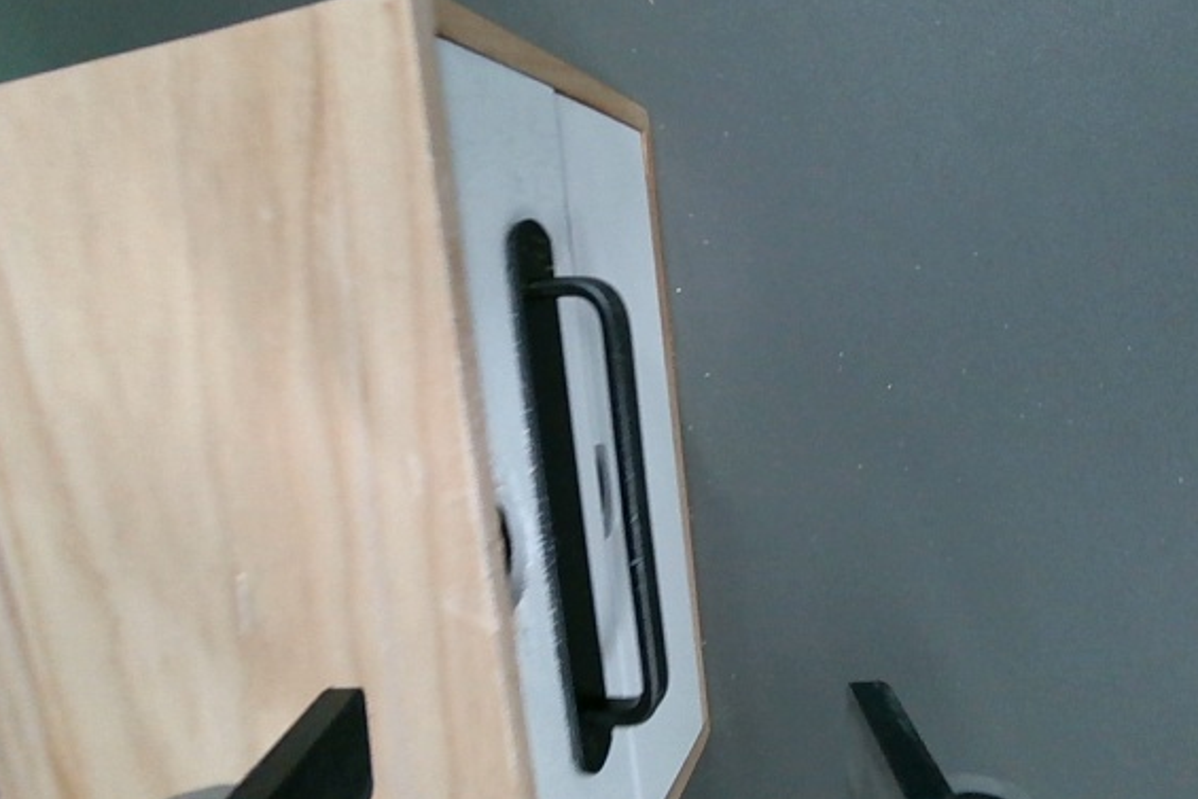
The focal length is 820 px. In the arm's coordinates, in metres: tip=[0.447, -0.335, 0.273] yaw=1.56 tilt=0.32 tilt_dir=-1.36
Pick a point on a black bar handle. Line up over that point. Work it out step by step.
Black bar handle: pixel (620, 357)
Going straight down, the gripper lands at: (809, 463)
Gap right in the image ~ -0.042 m
Gap up in the image ~ 0.068 m
Image right, in the arm's axes = (cos(yaw), sin(yaw)) = (cos(1.56), sin(1.56)) = (0.011, 1.000)
Image up, in the arm's axes = (-sin(yaw), cos(yaw)) = (-1.000, 0.011)
Move = gap right * image right + gap up * image up = -0.042 * (0.011, 1.000) + 0.068 * (-1.000, 0.011) = (-0.068, -0.041) m
Goal = tip + move = (0.447, -0.335) + (-0.068, -0.041) = (0.379, -0.376) m
Distance to move = sqrt((-0.068)**2 + (-0.041)**2) = 0.079 m
Already lined up (within 0.02 m)? 0.079 >= 0.02, so no
